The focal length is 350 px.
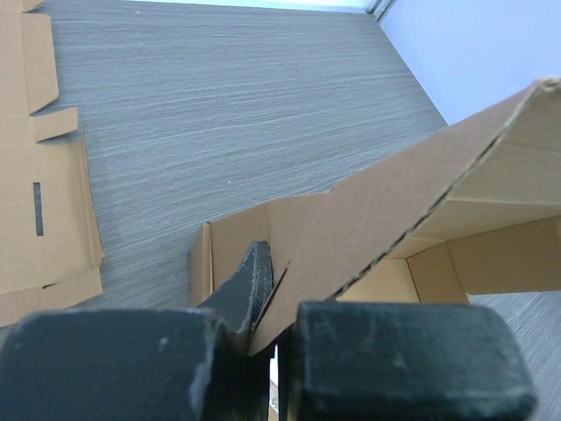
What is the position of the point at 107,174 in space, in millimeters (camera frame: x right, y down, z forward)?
(-157, -35, 309)

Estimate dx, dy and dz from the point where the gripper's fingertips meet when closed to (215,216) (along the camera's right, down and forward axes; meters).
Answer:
(-0.061, -0.015, 0.185)

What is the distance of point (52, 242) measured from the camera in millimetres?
264

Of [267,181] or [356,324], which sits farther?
[267,181]

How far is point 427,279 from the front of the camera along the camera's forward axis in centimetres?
36.7

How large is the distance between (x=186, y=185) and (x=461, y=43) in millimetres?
537

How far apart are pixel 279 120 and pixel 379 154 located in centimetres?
15.1

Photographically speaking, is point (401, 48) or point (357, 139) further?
point (401, 48)

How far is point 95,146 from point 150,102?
0.260 feet

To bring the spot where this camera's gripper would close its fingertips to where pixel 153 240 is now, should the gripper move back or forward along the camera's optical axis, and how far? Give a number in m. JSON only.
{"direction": "forward", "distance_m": 0.151}

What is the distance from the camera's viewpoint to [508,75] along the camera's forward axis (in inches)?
21.17

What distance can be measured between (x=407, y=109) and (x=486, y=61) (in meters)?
0.156

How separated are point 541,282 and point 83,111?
0.438 meters

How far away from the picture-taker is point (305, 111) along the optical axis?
452 mm

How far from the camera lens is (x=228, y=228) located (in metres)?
0.251

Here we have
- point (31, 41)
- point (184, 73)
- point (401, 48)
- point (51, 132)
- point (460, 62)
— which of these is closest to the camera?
point (51, 132)

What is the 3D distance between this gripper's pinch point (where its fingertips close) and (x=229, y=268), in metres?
0.093

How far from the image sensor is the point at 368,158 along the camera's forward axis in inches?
18.18

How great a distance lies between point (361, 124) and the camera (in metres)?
0.489

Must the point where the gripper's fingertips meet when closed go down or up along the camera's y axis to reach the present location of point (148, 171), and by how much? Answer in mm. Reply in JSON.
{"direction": "up", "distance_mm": 57}

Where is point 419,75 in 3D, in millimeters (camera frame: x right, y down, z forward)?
(263, -260, 652)

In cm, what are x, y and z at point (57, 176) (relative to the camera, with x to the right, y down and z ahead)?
(-18.9, -3.0, 28.8)

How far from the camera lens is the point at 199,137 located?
36.7cm

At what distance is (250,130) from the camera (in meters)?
0.399

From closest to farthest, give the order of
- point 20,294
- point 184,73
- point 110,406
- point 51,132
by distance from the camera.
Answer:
point 110,406 < point 20,294 < point 51,132 < point 184,73

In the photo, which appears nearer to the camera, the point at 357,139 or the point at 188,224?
the point at 188,224

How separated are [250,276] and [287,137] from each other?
0.333m
